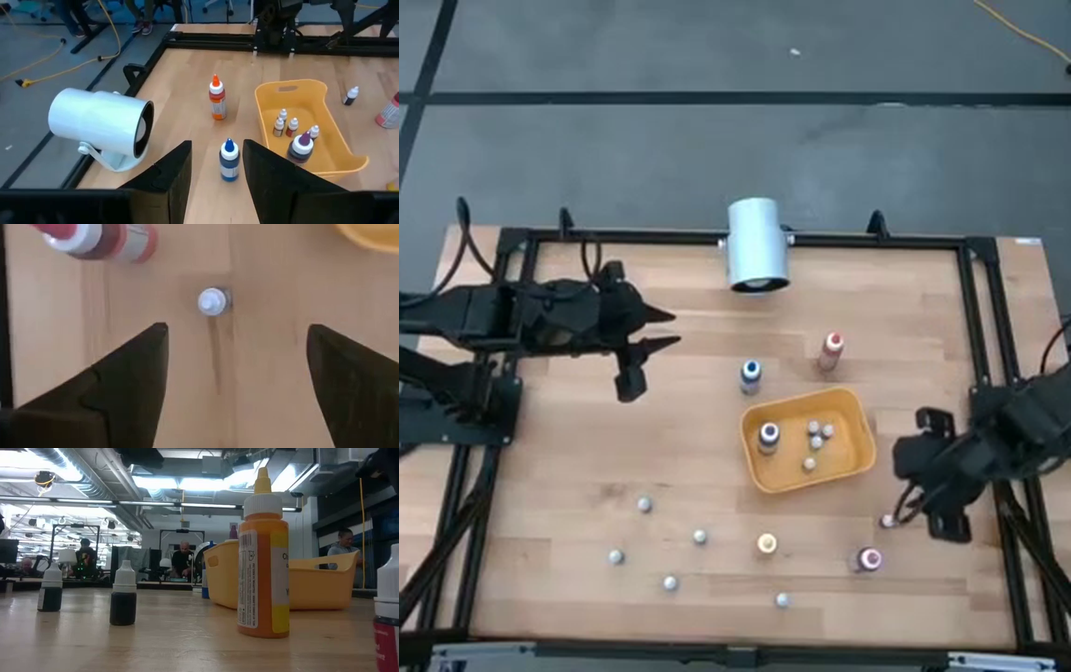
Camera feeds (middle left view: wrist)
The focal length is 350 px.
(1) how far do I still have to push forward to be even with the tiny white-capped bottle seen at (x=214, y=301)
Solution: ~110 millimetres
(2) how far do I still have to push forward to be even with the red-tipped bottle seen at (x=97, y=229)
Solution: ~87 millimetres
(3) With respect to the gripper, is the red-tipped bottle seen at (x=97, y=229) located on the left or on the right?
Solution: left
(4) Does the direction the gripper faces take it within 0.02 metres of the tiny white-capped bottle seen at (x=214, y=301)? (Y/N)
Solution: N
